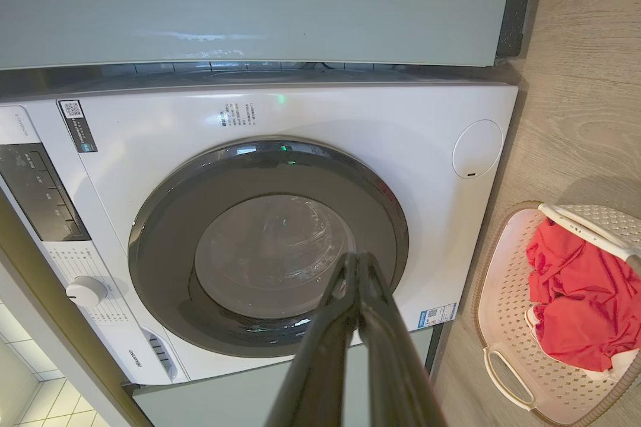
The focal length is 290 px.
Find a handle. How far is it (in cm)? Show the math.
Pixel: (576, 223)
Edges: (540, 205), (632, 254)
Span in the image = √((632 - 540)² + (254 - 205)²) = 104 px
True span ≈ 10.4 cm
Distance = focal length × true span / span in the image = 290 × 10.4 / 104 = 29.0 cm
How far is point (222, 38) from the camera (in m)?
0.380
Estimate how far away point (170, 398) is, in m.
0.652
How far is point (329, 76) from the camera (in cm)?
44.8
